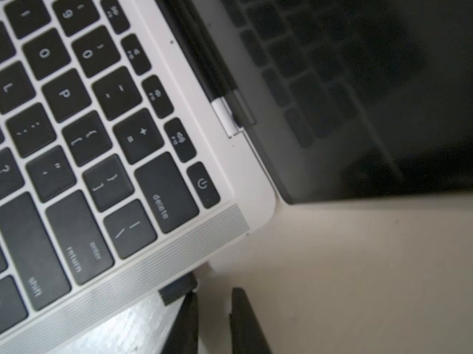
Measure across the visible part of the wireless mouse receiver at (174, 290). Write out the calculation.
True span ≈ 1.5 cm
Edges: (161, 298), (196, 278)
Apparent span = √((196 - 161)² + (298 - 278)²) = 40 px
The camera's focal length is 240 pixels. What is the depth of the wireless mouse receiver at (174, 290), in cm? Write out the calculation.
Depth = focal length × true span / apparent span = 240 × 1.5 / 40 = 9.0 cm
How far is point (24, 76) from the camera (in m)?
0.097
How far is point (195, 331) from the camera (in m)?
0.084
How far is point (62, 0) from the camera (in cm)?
9.9
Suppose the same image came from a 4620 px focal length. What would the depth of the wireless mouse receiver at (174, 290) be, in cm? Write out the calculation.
Depth = focal length × true span / apparent span = 4620 × 1.5 / 40 = 173.2 cm
